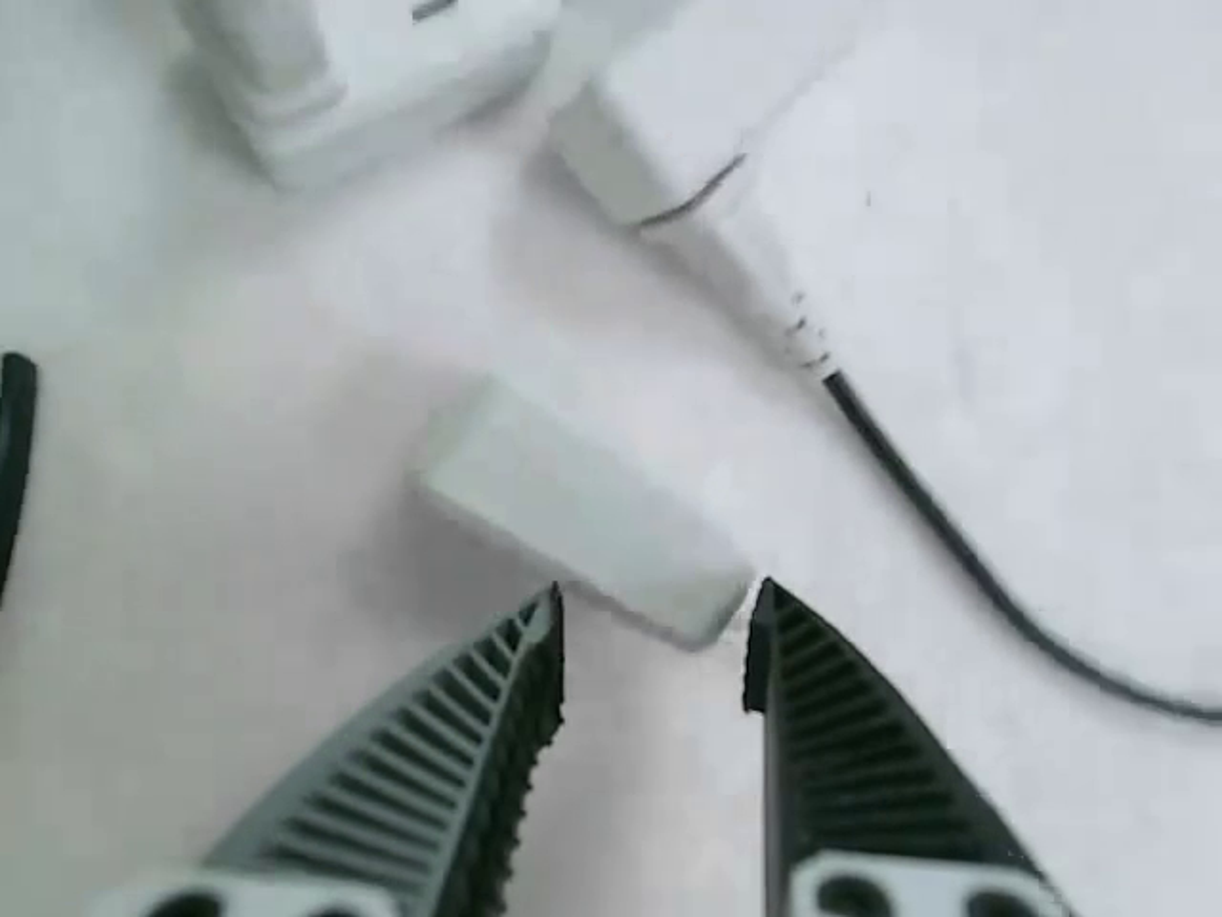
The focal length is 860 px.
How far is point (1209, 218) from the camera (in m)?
0.159
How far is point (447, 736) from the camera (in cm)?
9.5
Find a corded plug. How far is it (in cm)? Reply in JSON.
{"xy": [669, 134], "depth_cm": 11.8}
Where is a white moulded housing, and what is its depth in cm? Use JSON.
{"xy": [346, 79], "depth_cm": 11.1}
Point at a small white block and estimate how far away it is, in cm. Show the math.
Pixel: (575, 501)
Edge pixels: (438, 424), (741, 601)
Apparent span = sqrt((741 - 438)^2 + (601 - 424)^2) = 351 px
Real span ≈ 5.6 cm
Distance = focal length * real span / apparent span = 860 * 5.6 / 351 = 13.7 cm
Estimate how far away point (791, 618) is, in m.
0.120
